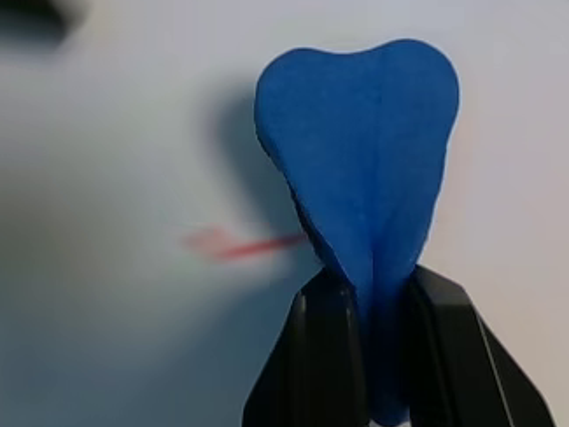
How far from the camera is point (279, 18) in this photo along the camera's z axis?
0.186 metres

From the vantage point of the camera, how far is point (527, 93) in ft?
0.572

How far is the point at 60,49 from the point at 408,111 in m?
0.102

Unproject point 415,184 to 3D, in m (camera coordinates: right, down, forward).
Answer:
(0.025, -0.006, 0.132)

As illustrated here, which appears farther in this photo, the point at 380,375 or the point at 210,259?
the point at 210,259

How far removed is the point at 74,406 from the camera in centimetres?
16.4

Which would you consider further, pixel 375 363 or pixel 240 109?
pixel 240 109

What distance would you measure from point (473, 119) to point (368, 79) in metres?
0.047

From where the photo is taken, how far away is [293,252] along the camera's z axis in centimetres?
16.9

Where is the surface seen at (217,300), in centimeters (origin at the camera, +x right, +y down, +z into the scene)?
(-1.6, 2.1, 16.8)

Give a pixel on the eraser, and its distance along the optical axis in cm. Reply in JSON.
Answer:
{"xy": [359, 161], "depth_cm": 13.2}

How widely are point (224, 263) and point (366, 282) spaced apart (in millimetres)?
54

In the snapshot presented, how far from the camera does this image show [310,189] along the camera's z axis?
0.427 ft

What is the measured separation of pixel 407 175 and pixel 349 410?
0.193ft

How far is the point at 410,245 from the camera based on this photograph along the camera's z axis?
12.8 centimetres

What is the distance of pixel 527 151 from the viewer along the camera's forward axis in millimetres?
169

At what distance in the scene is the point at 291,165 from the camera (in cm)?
13.2
